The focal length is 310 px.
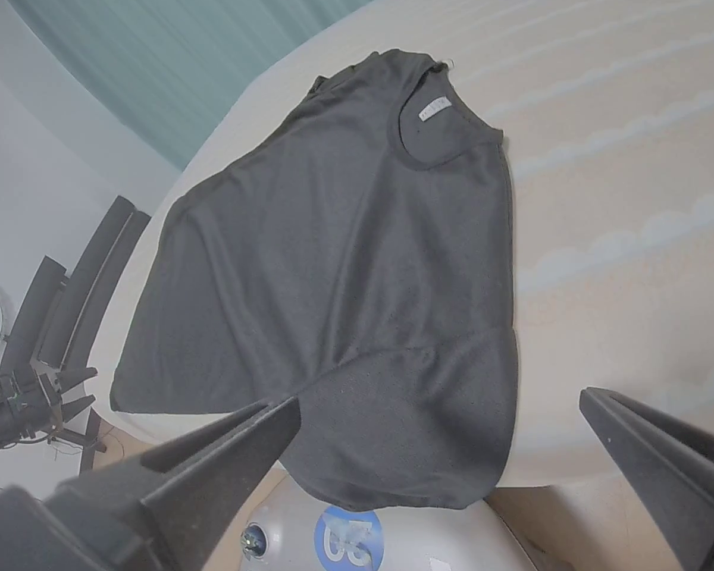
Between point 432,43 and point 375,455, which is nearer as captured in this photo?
point 375,455

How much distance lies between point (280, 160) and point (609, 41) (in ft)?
1.330

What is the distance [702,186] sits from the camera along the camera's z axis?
87mm

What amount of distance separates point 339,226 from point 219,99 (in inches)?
83.77

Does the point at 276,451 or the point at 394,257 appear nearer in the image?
the point at 276,451

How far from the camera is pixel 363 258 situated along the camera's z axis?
21.5cm

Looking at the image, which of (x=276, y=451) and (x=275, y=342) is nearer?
(x=276, y=451)

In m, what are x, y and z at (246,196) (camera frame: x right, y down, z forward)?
(-0.154, -0.116, 0.411)

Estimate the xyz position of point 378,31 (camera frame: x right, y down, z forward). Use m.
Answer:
(0.019, -0.545, 0.541)

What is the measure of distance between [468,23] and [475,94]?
0.703ft

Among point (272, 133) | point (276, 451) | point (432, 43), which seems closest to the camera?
point (276, 451)

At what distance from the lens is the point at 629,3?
0.511ft

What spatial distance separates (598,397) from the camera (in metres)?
0.074

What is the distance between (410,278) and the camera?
180 millimetres

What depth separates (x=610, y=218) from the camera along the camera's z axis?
0.118 meters

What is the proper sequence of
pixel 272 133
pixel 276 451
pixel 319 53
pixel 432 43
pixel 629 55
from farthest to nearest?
pixel 319 53, pixel 272 133, pixel 432 43, pixel 629 55, pixel 276 451

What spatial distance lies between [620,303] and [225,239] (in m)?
0.399

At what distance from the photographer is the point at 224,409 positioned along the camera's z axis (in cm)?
24.2

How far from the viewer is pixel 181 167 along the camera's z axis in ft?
7.847

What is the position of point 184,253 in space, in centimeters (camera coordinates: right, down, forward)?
(-27.4, -4.4, 47.2)

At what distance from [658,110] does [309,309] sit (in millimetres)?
276

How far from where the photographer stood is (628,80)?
13.5 cm

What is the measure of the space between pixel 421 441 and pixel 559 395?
6.7 centimetres
